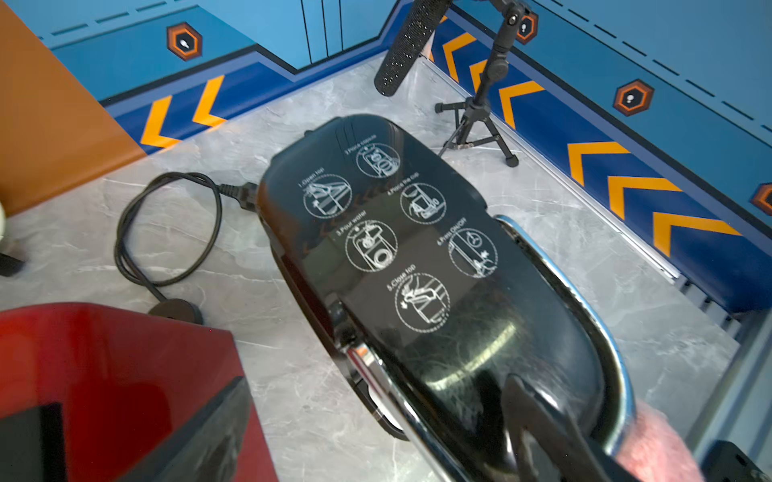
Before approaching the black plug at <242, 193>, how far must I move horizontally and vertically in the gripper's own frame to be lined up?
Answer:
185 mm to the left, then 30 mm down
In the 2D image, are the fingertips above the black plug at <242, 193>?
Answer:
No
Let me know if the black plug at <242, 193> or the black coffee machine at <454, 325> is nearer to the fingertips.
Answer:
The black coffee machine
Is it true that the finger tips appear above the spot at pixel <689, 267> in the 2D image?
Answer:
No
